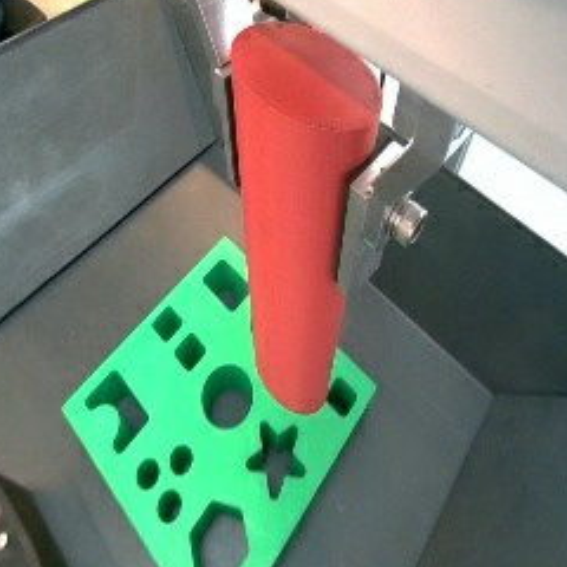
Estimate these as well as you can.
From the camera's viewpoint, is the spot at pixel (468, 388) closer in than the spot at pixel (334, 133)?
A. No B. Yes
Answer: A. No
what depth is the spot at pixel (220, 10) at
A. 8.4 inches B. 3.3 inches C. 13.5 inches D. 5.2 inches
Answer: D. 5.2 inches
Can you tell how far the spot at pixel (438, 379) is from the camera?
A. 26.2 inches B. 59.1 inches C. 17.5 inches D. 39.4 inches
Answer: C. 17.5 inches
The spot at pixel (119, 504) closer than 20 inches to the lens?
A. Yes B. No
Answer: A. Yes
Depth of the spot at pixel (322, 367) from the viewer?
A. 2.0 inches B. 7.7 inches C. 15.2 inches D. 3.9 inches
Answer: B. 7.7 inches
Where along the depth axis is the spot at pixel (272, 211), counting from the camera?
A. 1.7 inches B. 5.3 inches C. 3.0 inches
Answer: B. 5.3 inches
